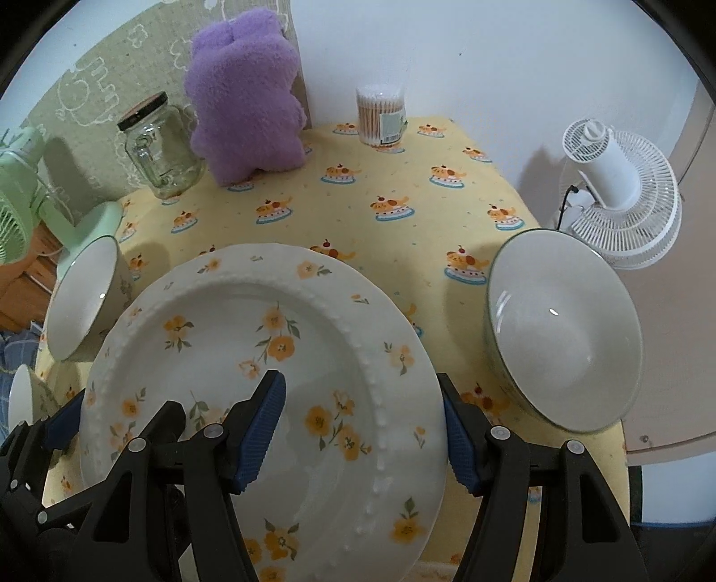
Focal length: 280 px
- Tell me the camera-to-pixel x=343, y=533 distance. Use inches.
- Approximately 3.1 inches.
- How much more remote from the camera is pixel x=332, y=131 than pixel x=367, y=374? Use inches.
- Approximately 8.6 inches.
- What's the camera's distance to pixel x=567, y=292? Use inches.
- Approximately 6.0 inches.
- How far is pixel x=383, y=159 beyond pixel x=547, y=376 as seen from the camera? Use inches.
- Approximately 5.0 inches.
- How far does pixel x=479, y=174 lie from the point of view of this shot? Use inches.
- Approximately 10.4 inches.
